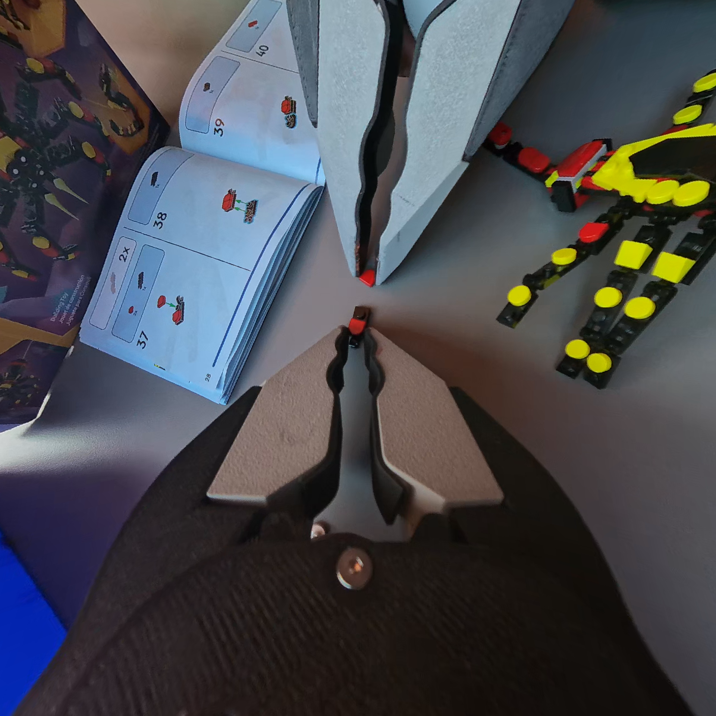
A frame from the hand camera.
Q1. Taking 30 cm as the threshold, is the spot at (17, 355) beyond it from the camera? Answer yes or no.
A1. No

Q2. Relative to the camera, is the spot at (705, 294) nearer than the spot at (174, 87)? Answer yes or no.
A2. Yes

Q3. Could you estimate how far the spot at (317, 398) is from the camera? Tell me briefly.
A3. It's roughly 9.1 cm from the lens.

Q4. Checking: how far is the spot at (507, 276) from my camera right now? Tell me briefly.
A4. About 15.1 cm.

